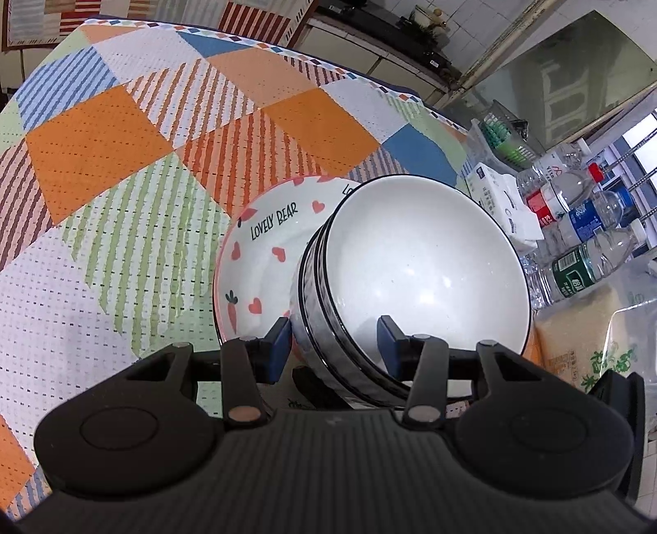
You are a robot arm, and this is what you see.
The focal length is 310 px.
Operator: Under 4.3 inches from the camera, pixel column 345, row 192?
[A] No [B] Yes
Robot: A
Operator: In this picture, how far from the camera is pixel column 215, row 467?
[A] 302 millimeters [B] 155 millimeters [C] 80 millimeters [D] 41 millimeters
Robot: D
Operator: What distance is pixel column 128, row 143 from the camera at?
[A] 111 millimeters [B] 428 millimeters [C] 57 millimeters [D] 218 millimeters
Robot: D
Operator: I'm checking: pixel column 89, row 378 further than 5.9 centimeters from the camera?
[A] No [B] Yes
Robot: B
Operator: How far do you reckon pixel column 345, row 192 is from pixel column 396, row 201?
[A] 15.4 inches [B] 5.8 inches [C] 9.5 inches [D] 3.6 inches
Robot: D
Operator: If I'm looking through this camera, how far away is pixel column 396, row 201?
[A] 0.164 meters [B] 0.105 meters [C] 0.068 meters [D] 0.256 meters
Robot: A
